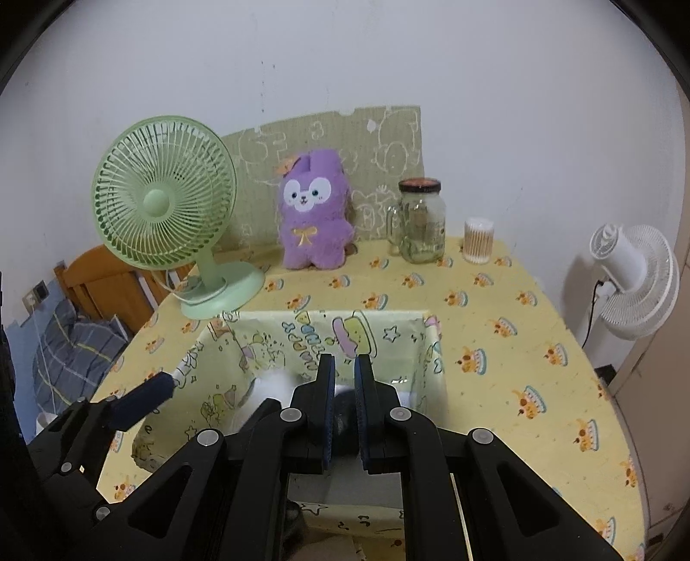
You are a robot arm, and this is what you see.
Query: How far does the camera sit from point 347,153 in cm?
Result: About 46.3 cm.
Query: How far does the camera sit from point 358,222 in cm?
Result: About 54.4 cm.
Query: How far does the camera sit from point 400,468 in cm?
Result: About 6.4 cm.
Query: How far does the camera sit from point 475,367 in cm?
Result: About 25.7 cm.
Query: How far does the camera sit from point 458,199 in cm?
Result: About 48.9 cm.
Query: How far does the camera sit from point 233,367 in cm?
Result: About 23.7 cm.
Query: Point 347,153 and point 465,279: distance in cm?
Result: About 31.9 cm.
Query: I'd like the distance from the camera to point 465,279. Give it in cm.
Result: About 39.5 cm.
